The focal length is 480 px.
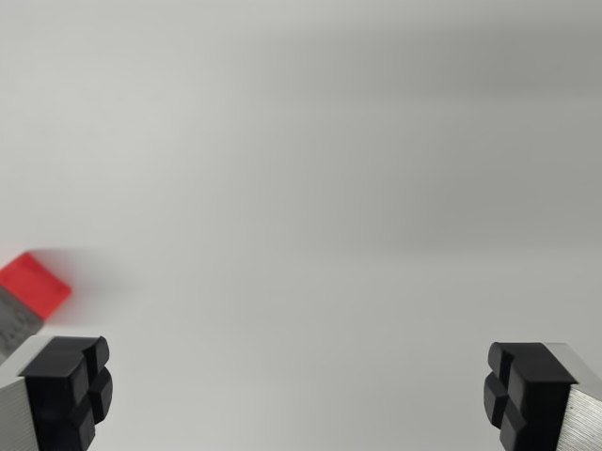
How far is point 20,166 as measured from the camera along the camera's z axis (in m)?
0.405

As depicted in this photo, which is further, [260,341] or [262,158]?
[260,341]

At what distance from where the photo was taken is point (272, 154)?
41.0cm

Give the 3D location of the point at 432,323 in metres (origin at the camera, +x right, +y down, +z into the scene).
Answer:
(0.122, 0.095, 0.467)

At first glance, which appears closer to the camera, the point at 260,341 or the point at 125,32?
the point at 125,32

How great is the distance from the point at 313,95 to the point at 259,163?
0.073m

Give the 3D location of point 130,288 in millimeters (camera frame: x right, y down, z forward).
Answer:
(-164, 57, 443)

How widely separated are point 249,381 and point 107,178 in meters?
0.236

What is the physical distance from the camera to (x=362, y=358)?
18.76 inches

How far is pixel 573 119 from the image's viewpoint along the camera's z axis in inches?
16.15

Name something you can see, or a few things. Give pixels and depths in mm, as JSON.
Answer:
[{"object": "red cube", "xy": [34, 283], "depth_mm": 410}]

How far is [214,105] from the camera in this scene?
0.395m

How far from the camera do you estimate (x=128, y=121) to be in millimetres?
397

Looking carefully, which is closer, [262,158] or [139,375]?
[262,158]

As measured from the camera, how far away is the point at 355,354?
47.5cm

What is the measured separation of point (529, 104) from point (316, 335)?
28.2 cm

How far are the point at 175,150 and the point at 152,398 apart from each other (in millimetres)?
253

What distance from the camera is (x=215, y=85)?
0.391m
